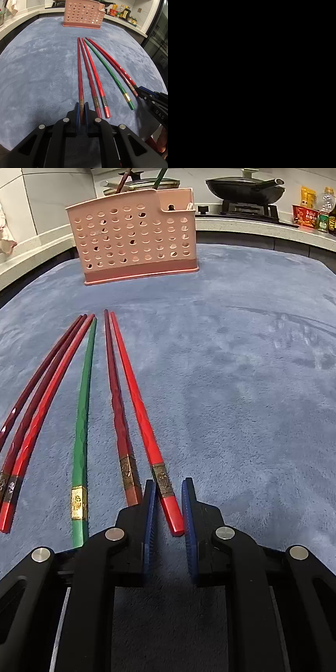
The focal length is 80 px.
Measure the straight-line distance from the spot at pixel 96,143 to the blue-grey cloth @ 30,67.

19.4 centimetres.

Tell me how far it is between the spot at pixel 85,20 and the spot at pixel 130,48.

23.5 centimetres.

Give the range difference of the spot at pixel 110,85 relative to the spot at pixel 96,143.

6.0 centimetres.

I'd like the distance from the camera to the spot at pixel 31,67.

14.2 centimetres.

